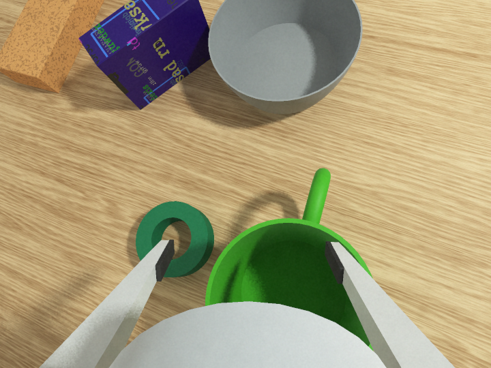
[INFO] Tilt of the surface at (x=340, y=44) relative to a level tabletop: 70°
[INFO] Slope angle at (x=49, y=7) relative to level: 0°
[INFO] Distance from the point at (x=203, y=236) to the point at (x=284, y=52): 177 mm
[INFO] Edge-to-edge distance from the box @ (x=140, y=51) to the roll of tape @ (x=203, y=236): 100 mm
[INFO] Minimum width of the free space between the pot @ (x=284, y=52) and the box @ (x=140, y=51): 8 mm
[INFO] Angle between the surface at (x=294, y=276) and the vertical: 90°
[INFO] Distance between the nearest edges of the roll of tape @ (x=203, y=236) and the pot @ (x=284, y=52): 92 mm
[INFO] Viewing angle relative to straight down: 17°
